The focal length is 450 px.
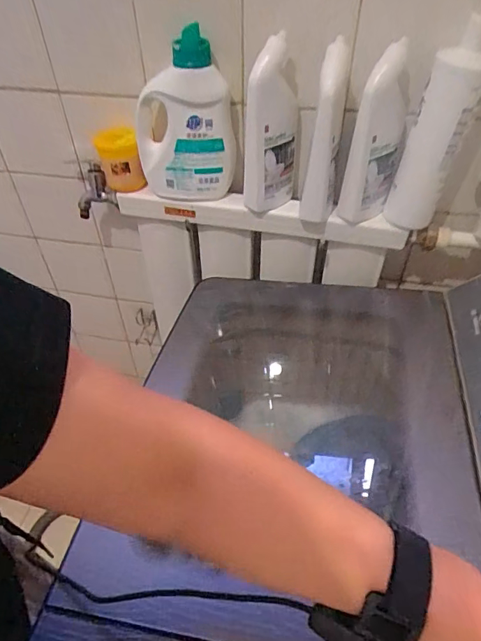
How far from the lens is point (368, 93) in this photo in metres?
0.575

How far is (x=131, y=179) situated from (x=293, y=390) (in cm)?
54.3

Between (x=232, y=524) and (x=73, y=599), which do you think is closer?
(x=232, y=524)

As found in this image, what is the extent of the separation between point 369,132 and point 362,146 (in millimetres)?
19

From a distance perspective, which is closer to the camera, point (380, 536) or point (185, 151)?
point (380, 536)

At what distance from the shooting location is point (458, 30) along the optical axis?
0.560 metres

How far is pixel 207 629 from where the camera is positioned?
39.6cm

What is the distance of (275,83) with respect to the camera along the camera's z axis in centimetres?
61.5

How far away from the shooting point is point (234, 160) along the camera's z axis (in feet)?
2.440

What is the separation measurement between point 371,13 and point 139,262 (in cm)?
64.5

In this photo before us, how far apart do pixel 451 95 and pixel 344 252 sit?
0.933 ft

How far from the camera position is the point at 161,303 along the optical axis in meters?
1.099

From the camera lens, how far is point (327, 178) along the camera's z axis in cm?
66.6

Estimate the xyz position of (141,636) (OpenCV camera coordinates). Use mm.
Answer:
(-89, 283, 399)

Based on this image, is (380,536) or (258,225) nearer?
(380,536)

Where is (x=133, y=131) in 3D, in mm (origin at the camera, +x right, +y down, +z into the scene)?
(-186, -329, 777)

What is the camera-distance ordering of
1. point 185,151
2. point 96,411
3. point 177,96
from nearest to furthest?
point 96,411 → point 177,96 → point 185,151

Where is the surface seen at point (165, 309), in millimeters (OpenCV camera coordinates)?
(-187, -26, 1111)

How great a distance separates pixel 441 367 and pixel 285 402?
0.321 metres

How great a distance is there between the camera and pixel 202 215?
2.583ft

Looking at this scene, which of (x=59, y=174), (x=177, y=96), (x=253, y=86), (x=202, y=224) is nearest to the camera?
(x=253, y=86)

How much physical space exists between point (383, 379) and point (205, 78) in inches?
24.58

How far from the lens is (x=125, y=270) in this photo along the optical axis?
3.430ft
